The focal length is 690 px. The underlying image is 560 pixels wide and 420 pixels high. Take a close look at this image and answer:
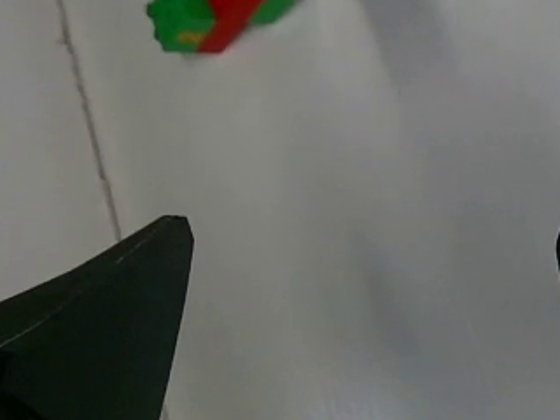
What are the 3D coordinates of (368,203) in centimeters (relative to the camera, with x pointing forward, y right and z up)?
(36.4, 4.7, 0.3)

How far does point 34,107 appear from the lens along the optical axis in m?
0.464

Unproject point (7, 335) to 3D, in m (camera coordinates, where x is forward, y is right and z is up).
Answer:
(0.094, -0.034, -0.015)

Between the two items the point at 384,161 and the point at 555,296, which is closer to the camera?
the point at 555,296

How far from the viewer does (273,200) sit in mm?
387

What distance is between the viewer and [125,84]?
44.1 centimetres

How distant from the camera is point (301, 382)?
0.368 metres

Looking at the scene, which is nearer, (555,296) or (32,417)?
(32,417)

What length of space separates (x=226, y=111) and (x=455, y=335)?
18.2 cm

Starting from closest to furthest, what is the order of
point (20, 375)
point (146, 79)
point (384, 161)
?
point (20, 375), point (384, 161), point (146, 79)

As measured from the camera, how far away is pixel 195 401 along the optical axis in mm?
392

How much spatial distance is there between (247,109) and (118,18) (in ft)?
0.385

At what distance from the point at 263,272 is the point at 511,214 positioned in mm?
137

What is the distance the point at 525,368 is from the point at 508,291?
3.7 centimetres

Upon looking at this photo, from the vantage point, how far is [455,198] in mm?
345

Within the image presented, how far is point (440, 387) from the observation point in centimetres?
33.7

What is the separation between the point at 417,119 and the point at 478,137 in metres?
0.034

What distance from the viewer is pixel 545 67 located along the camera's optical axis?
1.090 ft

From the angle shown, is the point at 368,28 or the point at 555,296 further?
the point at 368,28

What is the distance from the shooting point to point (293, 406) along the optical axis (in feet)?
1.207

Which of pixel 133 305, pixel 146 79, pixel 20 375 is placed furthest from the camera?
pixel 146 79

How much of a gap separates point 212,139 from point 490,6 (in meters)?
0.175

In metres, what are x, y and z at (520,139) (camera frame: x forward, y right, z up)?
(0.334, 0.121, 0.035)
